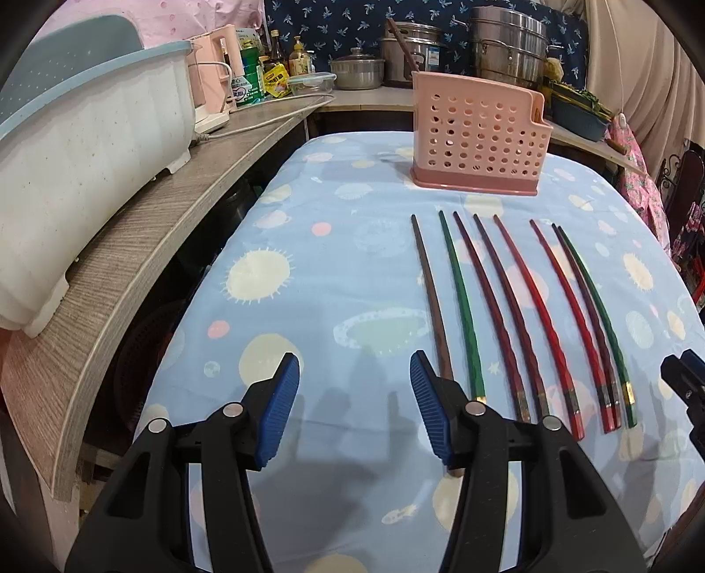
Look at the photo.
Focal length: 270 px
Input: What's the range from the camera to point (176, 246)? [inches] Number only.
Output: 8
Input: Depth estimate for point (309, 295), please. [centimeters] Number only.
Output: 22
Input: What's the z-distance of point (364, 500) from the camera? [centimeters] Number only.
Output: 12
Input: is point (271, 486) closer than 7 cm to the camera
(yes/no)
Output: No.
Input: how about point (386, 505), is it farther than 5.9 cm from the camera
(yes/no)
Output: Yes.
